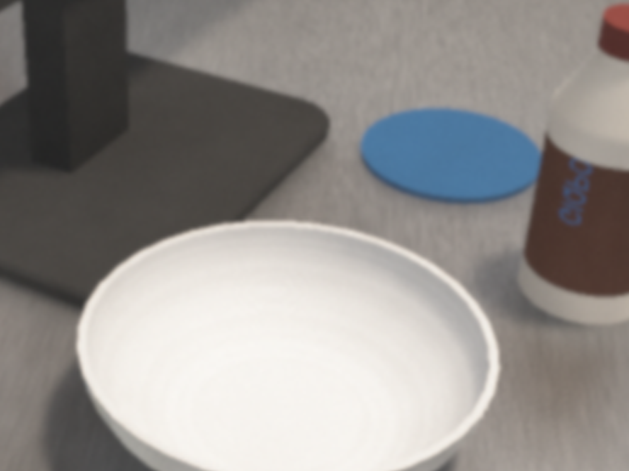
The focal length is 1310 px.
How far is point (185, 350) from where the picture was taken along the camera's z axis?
1.806 ft

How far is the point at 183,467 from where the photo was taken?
44.8cm

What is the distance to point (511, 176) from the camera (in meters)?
0.696

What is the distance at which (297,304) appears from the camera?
1.879ft

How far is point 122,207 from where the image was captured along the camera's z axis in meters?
0.637

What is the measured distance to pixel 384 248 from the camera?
562 mm

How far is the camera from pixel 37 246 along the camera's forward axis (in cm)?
60.5
